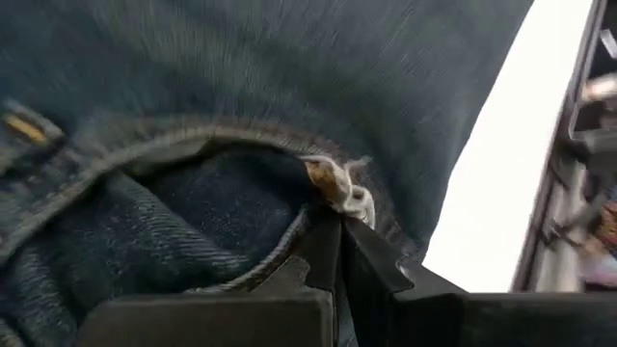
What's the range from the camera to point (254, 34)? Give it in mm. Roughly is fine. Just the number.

112

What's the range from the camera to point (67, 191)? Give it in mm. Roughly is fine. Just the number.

89

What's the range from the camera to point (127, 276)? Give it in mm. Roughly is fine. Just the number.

90

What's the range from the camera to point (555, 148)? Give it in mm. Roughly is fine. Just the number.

222

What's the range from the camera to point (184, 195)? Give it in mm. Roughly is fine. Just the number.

99

